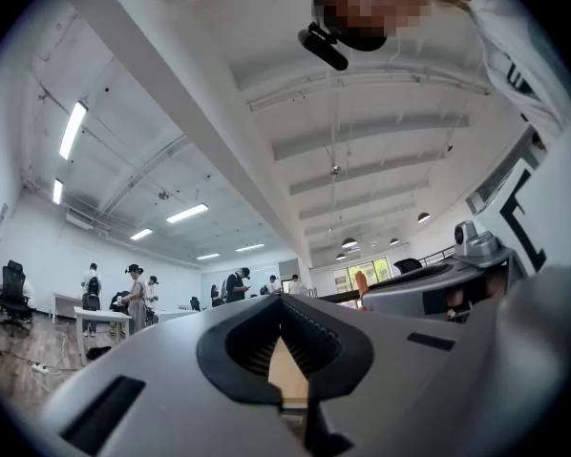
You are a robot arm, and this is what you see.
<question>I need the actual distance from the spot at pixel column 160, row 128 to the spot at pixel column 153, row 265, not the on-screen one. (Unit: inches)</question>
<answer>216.3in.</answer>
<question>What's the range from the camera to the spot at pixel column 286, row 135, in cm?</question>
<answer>252.5cm.</answer>
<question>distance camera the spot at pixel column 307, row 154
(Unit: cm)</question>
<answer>309.4cm.</answer>
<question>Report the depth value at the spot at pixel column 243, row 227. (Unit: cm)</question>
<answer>568.2cm.</answer>
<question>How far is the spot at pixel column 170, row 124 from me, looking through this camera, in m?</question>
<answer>1.569m.</answer>
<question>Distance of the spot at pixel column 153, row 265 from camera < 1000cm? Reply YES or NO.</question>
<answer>YES.</answer>
